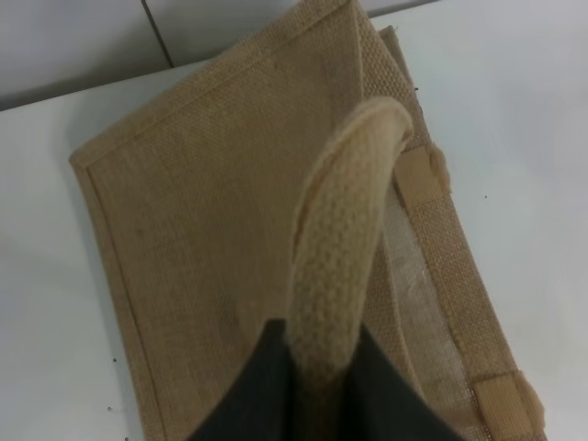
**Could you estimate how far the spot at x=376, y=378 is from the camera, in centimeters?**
9.4 centimeters

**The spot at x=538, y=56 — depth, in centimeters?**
47.1 centimeters

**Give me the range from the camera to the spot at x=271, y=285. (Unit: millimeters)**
379 millimeters

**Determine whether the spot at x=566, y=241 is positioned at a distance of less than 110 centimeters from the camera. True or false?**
true

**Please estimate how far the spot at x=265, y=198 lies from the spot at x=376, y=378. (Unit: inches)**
11.4 inches

